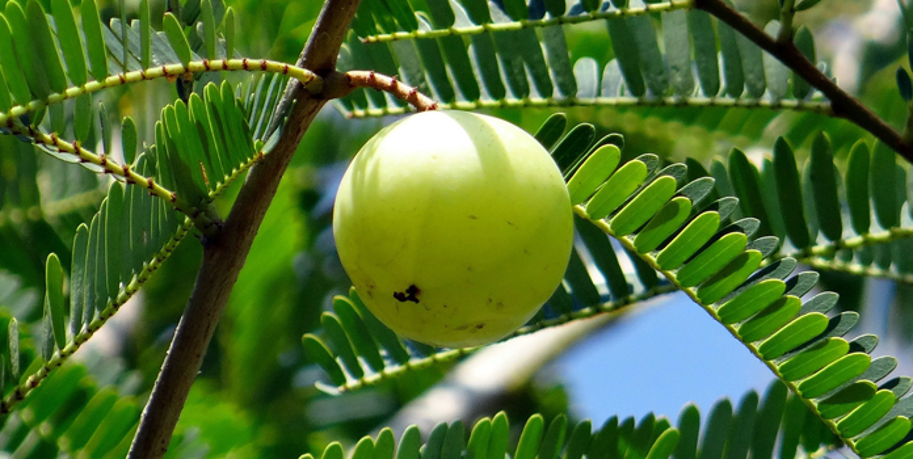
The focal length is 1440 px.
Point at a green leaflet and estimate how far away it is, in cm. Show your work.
Pixel: (790, 194)
Opposite edges: (779, 138), (800, 248)
Apparent size = sqrt((800 - 779)**2 + (248 - 138)**2) = 112 px
Real size ~ 1.8 cm
Distance from the camera = focal length * real size / apparent size = 1440 * 1.8 / 112 = 23.1 cm
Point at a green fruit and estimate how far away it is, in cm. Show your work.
Pixel: (454, 227)
Opposite edges: (354, 159), (548, 295)
Apparent size = sqrt((548 - 354)**2 + (295 - 159)**2) = 237 px
Real size ~ 2.8 cm
Distance from the camera = focal length * real size / apparent size = 1440 * 2.8 / 237 = 17.0 cm
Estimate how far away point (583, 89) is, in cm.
23.7
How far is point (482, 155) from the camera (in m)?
0.169
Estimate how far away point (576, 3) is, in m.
0.226
